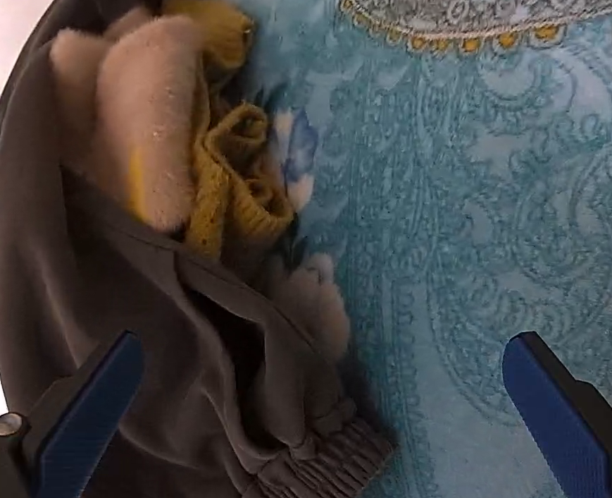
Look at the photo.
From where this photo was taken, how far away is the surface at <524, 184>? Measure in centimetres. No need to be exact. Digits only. 14
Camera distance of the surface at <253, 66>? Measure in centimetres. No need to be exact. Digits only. 27
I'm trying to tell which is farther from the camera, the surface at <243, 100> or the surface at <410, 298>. surface at <243, 100>
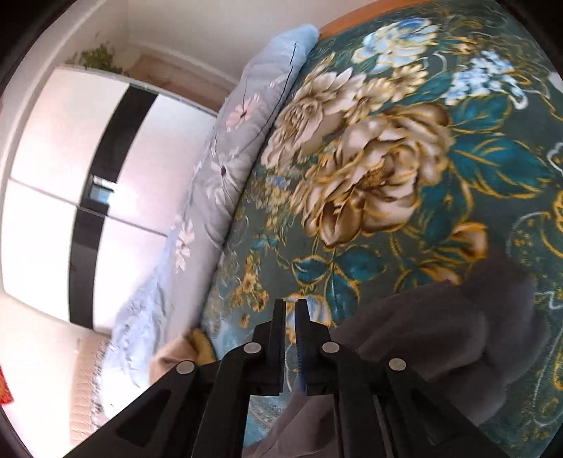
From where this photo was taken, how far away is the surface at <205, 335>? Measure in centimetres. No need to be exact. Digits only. 47
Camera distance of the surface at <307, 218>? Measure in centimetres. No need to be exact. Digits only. 28
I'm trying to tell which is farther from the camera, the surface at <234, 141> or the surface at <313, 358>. surface at <234, 141>
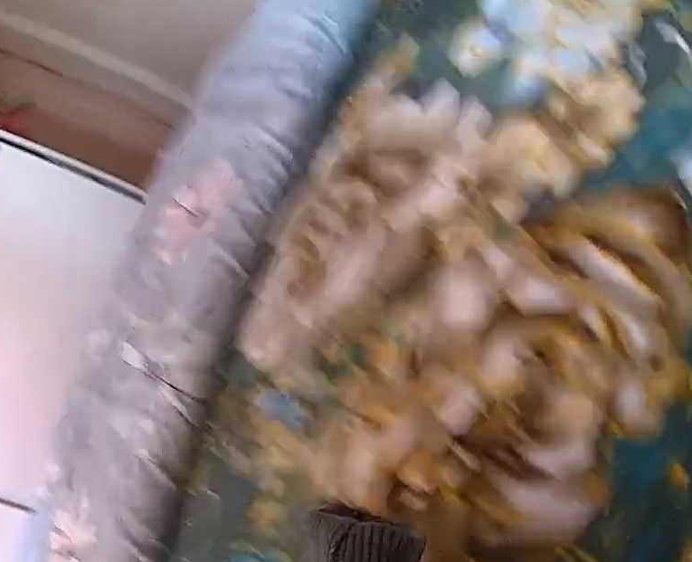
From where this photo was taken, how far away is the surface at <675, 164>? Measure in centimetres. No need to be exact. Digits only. 21
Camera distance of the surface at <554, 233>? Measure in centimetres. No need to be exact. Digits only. 25
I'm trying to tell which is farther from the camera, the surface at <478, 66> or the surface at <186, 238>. surface at <186, 238>
